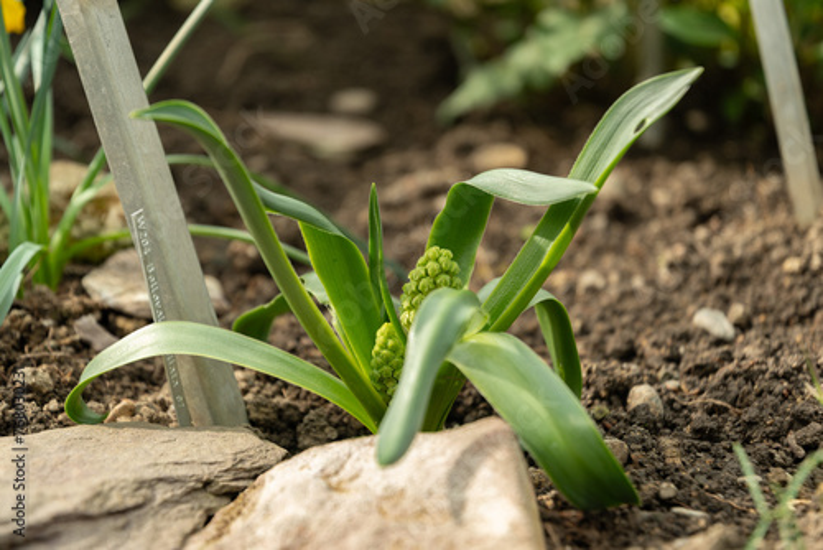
Q: Give the depth of the broad strap-shaped leaf at (275, 249) relative to the camera.
A: approx. 0.474 meters
Q: Of the two, the gray stone at (134, 287) and the spot at (698, 175), which is closest to the camera?
A: the gray stone at (134, 287)
Q: Compared to the spot at (336, 247), how much farther from the lens is the spot at (376, 181)?
A: approx. 0.358 meters
Q: the depth at the spot at (695, 259)?
A: approx. 0.730 meters
Q: How far is the gray stone at (134, 287) from the broad strap-shaped leaf at (275, 249)?
A: approx. 0.213 meters
